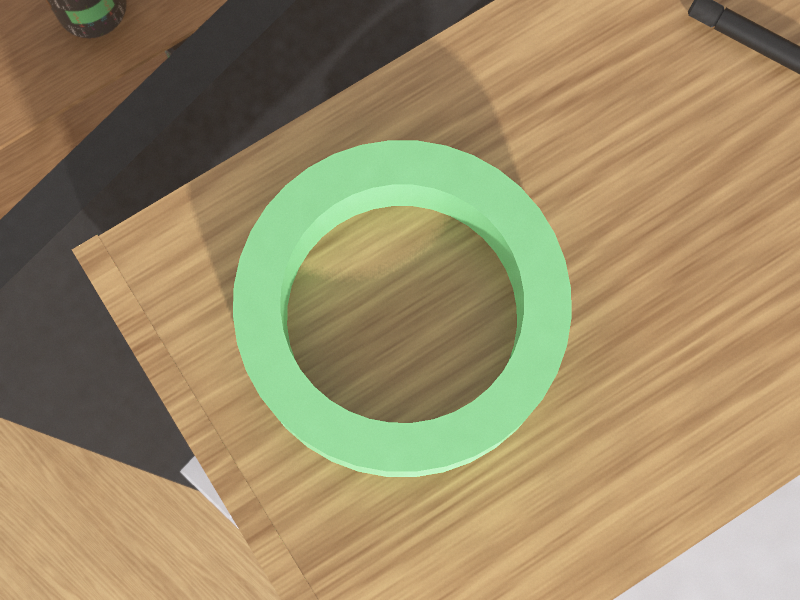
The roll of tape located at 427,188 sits 39.6 cm from the camera.
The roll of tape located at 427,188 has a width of 10.5 cm.
